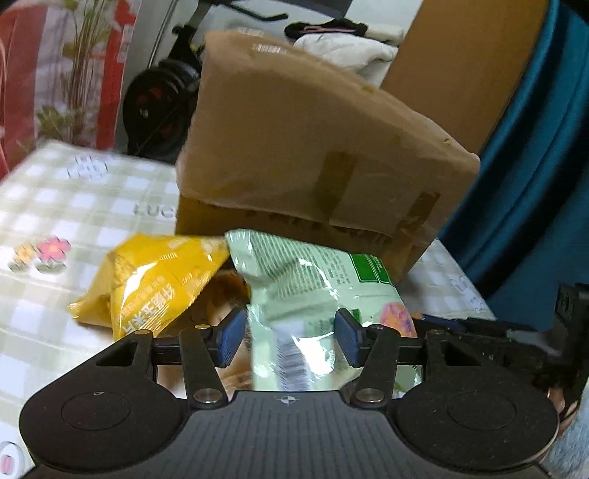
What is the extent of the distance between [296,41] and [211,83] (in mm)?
853

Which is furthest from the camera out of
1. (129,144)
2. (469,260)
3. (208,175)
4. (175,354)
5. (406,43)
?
(129,144)

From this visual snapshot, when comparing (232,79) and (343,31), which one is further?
(343,31)

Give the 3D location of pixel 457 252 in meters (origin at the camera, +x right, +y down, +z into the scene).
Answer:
(0.476, 0.007, 0.686)

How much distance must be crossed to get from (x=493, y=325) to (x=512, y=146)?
0.574 metres

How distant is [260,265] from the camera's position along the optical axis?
0.555 feet

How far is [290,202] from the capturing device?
0.230m

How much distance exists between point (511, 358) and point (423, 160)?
186 millimetres

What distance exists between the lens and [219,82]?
0.158m

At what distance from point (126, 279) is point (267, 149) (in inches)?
5.38

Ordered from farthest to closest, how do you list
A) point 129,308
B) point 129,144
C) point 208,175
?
point 129,144 → point 208,175 → point 129,308

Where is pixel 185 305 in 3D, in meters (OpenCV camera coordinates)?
(-0.068, 0.036, 0.169)

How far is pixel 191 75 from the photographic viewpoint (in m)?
0.938

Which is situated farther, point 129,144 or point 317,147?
point 129,144

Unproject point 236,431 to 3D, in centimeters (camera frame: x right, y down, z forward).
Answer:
(-1.1, 3.8, 4.8)

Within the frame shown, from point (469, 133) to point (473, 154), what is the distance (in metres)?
0.476

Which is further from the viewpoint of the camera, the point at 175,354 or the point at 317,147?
the point at 317,147

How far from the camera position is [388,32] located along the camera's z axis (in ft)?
2.185

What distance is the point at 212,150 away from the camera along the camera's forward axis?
0.626ft

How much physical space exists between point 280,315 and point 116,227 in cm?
24.9

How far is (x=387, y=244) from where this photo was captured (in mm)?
280

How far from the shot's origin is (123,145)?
1.213 metres

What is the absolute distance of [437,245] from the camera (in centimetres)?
57.6
